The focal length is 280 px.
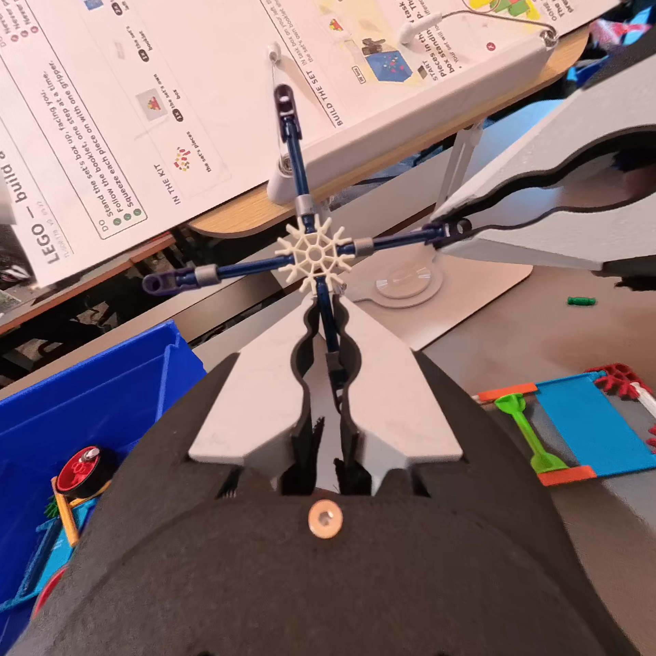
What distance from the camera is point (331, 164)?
166 millimetres

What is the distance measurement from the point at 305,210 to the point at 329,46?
14.6cm

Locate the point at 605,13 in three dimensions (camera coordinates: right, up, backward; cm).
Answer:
(20.4, 23.1, -20.2)

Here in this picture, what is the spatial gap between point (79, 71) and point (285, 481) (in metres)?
0.303

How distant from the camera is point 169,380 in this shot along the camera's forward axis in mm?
185

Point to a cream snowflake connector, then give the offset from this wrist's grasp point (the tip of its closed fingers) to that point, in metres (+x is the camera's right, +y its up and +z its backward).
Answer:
[314,254], offset (-0.007, 0.020, 0.019)

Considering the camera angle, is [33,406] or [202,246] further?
[202,246]

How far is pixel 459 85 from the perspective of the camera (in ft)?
0.547

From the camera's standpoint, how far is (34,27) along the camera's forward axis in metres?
0.171

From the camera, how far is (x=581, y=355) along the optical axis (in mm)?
211

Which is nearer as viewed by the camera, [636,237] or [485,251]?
[636,237]

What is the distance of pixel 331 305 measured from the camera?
0.131 m

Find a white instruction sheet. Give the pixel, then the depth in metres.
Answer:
(177, 106), 0.174 metres

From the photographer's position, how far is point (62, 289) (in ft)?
4.496

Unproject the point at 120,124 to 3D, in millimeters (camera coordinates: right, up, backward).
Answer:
(-129, 126, -170)

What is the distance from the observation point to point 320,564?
44 millimetres

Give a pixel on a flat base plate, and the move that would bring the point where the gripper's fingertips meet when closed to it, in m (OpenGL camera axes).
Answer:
[461,305], offset (0.134, 0.007, -0.124)

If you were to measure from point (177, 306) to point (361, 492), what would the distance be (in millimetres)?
417

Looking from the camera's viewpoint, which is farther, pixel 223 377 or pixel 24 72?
pixel 24 72

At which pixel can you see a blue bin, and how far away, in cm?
[89, 408], 25.0 cm

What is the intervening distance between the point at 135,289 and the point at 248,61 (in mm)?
2010
